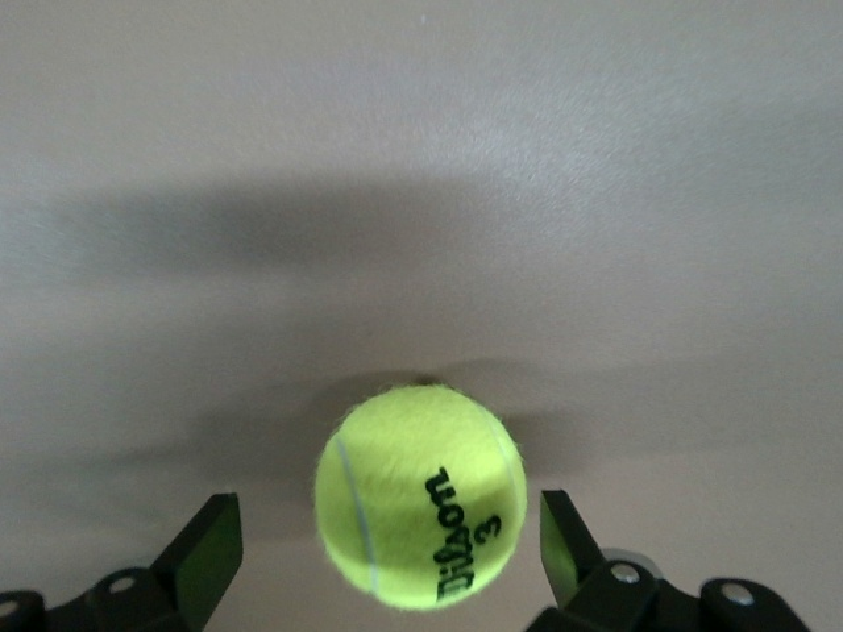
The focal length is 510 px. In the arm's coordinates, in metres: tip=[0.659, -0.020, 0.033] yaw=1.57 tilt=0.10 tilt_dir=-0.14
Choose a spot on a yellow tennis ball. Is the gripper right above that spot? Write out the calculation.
Yellow tennis ball: pixel (422, 494)
Spot straight below the gripper: (391, 503)
Gap right in the image ≈ 0.010 m
Gap up in the image ≈ 0.017 m
Image right, in the arm's axes = (cos(yaw), sin(yaw)) = (cos(1.57), sin(1.57)) = (0.001, 1.000)
Image up, in the arm's axes = (-sin(yaw), cos(yaw)) = (-1.000, 0.001)
Move = gap right × image right + gap up × image up = 0.010 × (0.001, 1.000) + 0.017 × (-1.000, 0.001) = (-0.017, 0.010) m
Target = tip + move = (0.659, -0.020) + (-0.017, 0.010) = (0.642, -0.010) m
Distance to move = √((-0.017)² + 0.010²) = 0.01972 m
Lined up (within 0.02 m)? 0.01972 < 0.02, so yes
